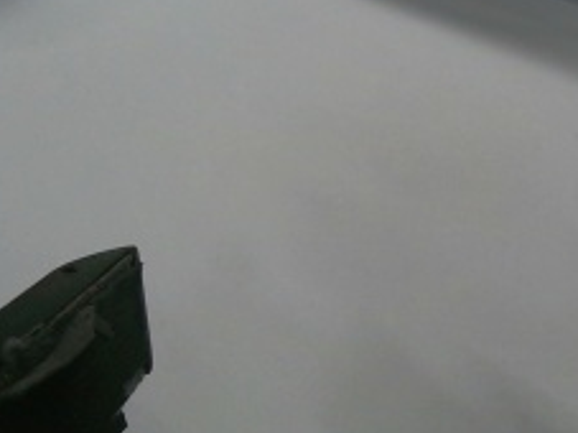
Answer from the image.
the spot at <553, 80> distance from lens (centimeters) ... 18.6
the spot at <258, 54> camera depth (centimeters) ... 21.8
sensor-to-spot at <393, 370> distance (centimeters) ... 13.8
